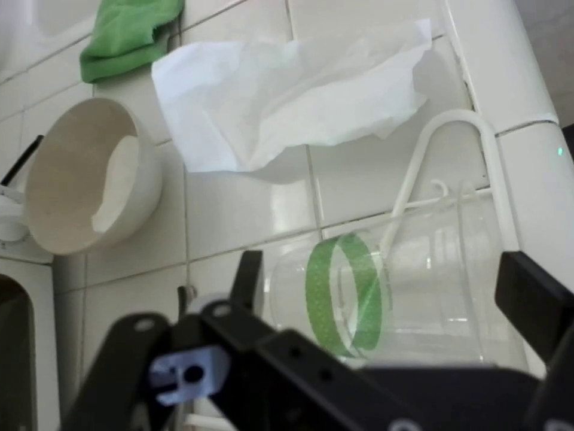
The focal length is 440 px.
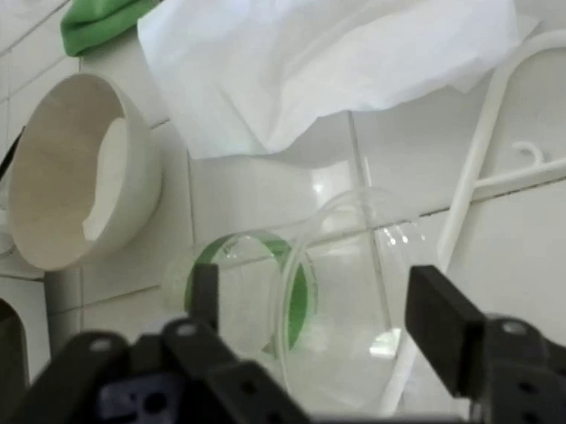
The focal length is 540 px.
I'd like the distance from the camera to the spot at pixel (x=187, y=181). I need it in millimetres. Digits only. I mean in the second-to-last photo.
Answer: 367
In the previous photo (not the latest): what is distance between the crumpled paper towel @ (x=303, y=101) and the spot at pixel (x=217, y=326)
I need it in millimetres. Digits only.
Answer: 234
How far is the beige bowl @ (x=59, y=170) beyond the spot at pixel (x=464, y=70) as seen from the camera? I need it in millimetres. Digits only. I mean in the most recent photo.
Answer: 129
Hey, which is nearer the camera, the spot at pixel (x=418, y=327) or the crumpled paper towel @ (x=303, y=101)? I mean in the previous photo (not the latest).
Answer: spot at pixel (x=418, y=327)
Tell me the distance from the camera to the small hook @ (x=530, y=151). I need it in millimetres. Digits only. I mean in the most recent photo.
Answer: 242
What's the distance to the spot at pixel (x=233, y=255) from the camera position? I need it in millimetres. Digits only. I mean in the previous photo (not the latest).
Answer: 327
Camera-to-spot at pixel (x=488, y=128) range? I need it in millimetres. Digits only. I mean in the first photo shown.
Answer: 265
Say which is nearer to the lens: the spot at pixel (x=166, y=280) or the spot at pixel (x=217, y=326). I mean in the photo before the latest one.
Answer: spot at pixel (x=217, y=326)
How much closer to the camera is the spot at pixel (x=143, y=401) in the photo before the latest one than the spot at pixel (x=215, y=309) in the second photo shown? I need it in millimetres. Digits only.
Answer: 46
